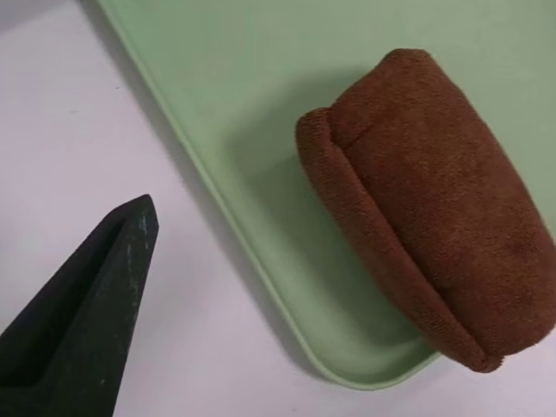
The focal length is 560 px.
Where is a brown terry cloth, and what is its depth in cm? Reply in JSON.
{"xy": [412, 177], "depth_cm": 20.7}
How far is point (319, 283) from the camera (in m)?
0.260
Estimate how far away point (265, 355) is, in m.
0.255
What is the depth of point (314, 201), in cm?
26.4
